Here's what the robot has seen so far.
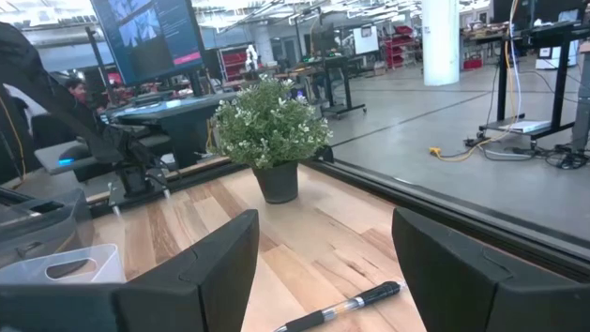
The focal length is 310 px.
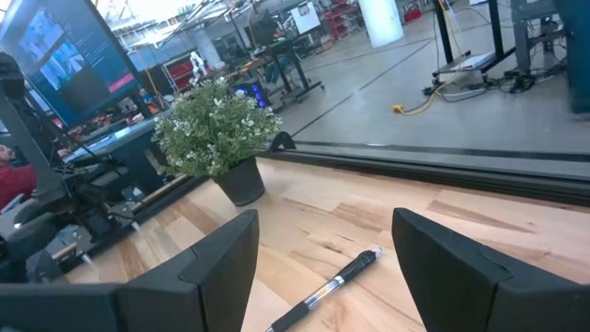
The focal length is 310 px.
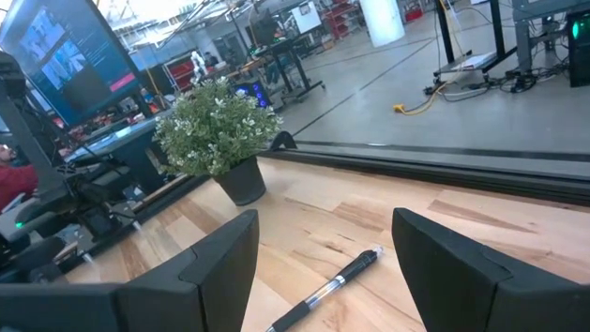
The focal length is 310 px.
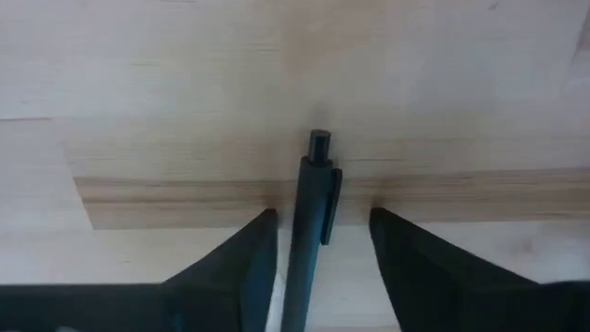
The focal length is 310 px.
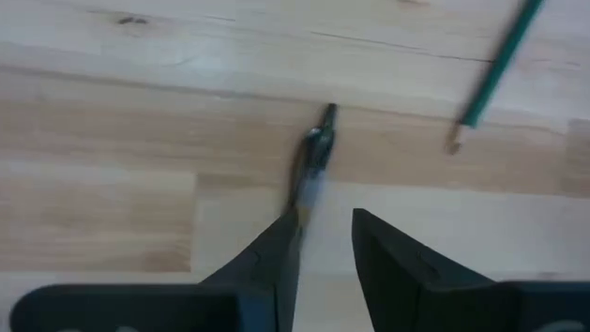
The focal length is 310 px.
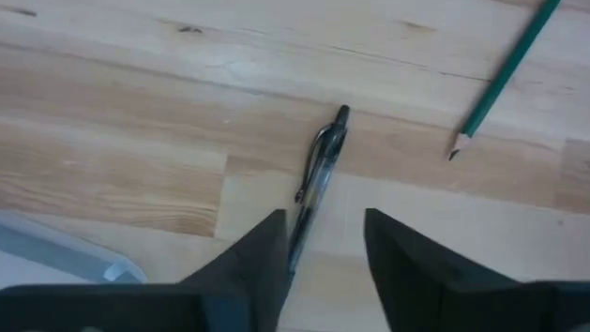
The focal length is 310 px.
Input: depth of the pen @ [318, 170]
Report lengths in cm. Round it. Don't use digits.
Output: Sixteen centimetres.
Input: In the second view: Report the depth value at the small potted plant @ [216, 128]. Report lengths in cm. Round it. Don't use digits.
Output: Forty-seven centimetres.
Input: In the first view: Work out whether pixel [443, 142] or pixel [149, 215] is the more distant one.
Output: Pixel [443, 142].
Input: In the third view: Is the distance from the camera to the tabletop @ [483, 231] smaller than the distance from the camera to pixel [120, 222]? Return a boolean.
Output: True
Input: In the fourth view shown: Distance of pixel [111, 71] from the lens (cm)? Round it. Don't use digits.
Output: Eight centimetres.
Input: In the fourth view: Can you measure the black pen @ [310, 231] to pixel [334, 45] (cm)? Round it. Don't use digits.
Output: Five centimetres.
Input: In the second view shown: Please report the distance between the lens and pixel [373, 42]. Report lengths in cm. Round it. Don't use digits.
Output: Five hundred twenty-four centimetres.
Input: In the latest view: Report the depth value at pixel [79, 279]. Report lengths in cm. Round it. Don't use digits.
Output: Fifteen centimetres.
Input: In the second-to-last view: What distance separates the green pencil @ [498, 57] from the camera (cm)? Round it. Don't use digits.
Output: Fifteen centimetres.
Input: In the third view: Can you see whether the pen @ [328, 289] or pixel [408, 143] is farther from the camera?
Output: Pixel [408, 143].
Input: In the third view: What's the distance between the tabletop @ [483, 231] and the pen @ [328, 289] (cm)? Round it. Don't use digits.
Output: Sixteen centimetres.
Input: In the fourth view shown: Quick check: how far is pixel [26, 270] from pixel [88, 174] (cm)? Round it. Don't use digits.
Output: Five centimetres.
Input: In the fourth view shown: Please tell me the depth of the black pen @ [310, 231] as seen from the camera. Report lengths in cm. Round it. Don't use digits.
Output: Nine centimetres.
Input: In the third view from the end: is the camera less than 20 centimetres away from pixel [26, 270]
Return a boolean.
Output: True
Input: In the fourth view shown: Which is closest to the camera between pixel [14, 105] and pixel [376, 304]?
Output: Pixel [14, 105].
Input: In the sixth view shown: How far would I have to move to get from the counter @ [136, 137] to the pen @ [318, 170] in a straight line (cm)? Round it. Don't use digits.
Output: Nine centimetres.
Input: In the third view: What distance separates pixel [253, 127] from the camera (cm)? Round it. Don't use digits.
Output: Forty-eight centimetres.
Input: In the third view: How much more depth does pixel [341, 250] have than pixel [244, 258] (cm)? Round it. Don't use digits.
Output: Twenty-six centimetres.
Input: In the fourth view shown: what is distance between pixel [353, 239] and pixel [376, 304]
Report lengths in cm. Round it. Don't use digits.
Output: Three centimetres.
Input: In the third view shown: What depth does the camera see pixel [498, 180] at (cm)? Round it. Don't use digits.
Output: Thirty-two centimetres.
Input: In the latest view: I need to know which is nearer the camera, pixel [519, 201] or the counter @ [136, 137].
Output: The counter @ [136, 137].
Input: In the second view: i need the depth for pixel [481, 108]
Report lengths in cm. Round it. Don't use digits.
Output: Two hundred thirty-six centimetres.
